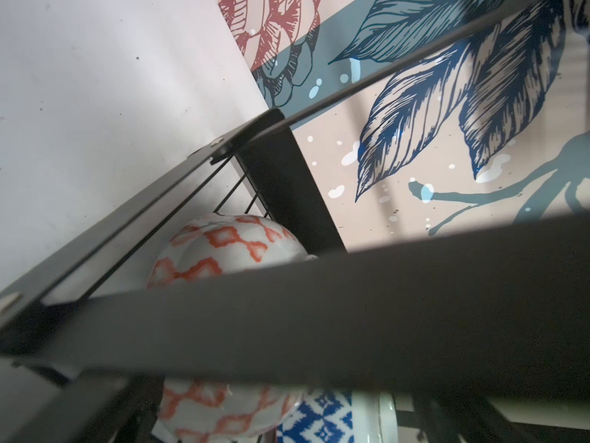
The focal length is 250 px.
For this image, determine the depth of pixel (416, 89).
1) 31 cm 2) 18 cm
1)
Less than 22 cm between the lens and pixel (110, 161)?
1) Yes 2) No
1)
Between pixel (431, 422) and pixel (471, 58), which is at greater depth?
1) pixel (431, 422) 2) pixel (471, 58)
2)
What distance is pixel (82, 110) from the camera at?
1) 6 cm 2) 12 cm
2)
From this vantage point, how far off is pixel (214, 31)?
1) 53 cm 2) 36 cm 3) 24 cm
3)
